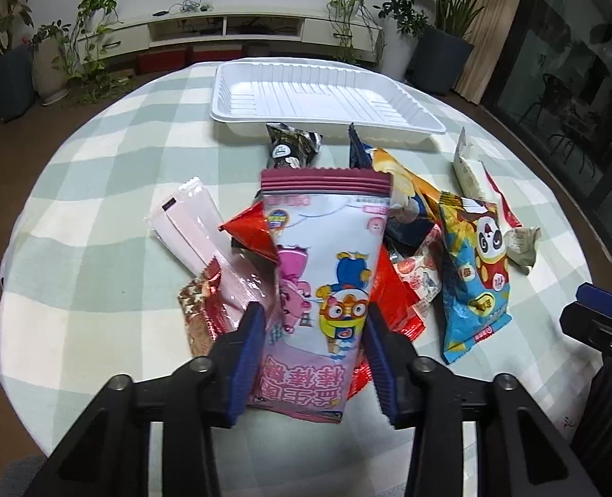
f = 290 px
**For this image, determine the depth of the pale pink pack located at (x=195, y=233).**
roughly 18 centimetres

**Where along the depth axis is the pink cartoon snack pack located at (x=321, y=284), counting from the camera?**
roughly 9 centimetres

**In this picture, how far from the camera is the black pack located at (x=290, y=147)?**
roughly 22 centimetres

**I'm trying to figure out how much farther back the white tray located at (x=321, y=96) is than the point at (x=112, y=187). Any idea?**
roughly 17 centimetres

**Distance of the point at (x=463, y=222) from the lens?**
roughly 16 centimetres

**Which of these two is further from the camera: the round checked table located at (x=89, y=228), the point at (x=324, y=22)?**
the point at (x=324, y=22)

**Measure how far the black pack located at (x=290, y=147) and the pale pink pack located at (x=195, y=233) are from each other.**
roughly 10 centimetres

